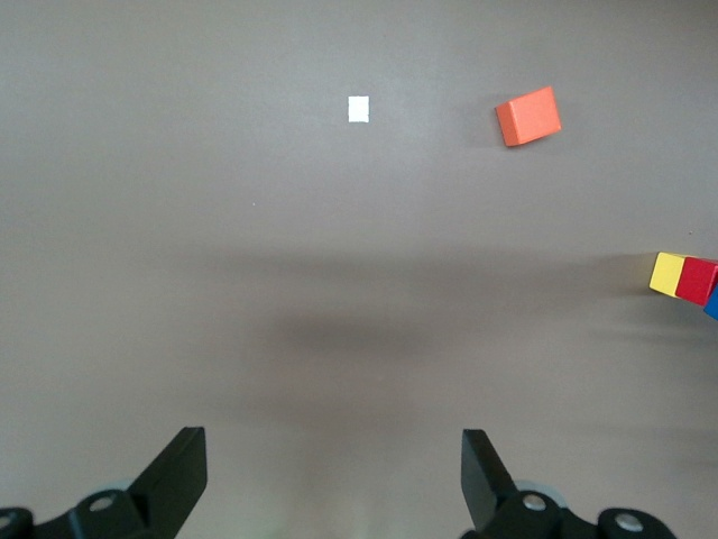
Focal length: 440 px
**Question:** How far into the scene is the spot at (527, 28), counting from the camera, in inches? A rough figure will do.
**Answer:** 19

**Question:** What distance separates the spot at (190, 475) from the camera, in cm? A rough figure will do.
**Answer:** 14

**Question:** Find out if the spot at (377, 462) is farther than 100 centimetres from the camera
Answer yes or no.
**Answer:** No

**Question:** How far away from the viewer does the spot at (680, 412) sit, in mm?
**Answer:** 608

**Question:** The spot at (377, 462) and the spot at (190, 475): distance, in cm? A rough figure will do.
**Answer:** 53

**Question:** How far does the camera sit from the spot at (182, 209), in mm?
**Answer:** 537

